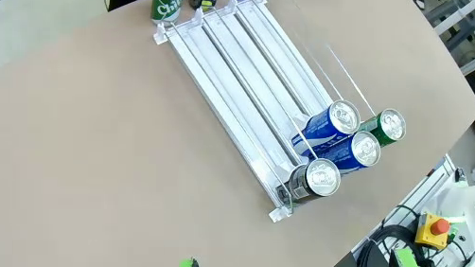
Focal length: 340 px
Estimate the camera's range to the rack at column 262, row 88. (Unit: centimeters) ~59.5 cm
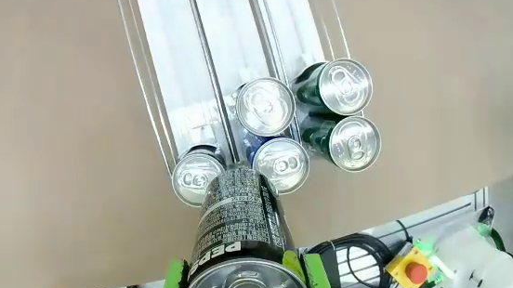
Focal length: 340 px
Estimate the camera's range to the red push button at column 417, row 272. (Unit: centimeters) ~52.5 cm
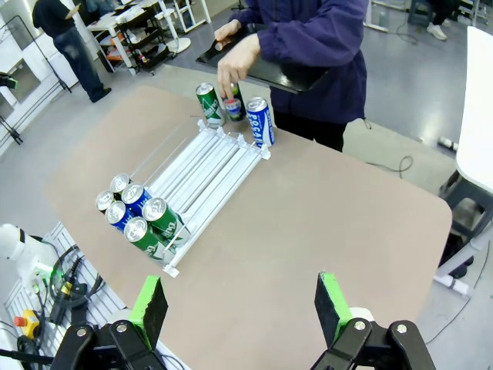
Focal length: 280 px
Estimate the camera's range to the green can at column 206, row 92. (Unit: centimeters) ~70.0 cm
